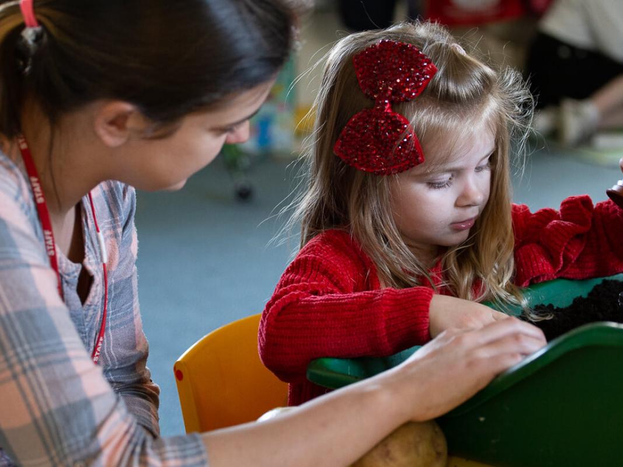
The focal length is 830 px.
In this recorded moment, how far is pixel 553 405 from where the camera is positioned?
2.01 ft

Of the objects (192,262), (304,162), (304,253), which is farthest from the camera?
(192,262)

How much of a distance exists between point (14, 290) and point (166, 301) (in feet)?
5.57

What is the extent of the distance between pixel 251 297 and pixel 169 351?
35 centimetres

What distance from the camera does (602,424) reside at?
0.61m

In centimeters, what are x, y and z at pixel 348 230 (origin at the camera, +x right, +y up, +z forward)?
(5, 0, 101)

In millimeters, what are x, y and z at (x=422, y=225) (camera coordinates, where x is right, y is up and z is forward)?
(135, 10, 1002)

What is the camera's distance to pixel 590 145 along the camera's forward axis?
3.60 meters

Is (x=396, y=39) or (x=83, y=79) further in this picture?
(x=396, y=39)

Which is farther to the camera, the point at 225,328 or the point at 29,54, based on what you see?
the point at 225,328

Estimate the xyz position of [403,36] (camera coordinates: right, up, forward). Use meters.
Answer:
(0.11, 0.24, 1.01)

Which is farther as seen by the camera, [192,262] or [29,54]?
[192,262]

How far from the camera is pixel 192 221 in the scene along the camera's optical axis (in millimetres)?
2930

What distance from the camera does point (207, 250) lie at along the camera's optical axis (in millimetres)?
2661

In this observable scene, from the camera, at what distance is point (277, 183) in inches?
129

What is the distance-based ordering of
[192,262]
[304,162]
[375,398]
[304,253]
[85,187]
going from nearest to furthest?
[375,398] → [85,187] → [304,253] → [304,162] → [192,262]

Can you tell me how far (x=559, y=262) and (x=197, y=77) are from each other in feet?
1.87

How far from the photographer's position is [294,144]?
3.62 metres

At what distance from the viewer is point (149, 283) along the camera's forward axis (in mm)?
2432

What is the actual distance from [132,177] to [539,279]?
54 centimetres

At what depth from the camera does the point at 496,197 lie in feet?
3.46

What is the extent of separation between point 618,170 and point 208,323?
72.0 inches

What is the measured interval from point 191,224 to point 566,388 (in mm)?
2390
